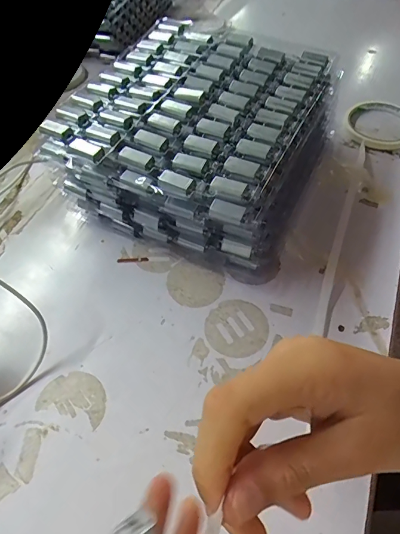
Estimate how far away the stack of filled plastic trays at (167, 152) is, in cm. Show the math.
Endpoints: (38, 126), (289, 219)
Real size ≈ 28.2 cm
Size in the image = sqrt((289 - 38)^2 + (219 - 126)^2) = 268 px
Focal length ≈ 390 px
Distance from the camera = focal length * real size / size in the image = 390 * 28.2 / 268 = 41.0 cm
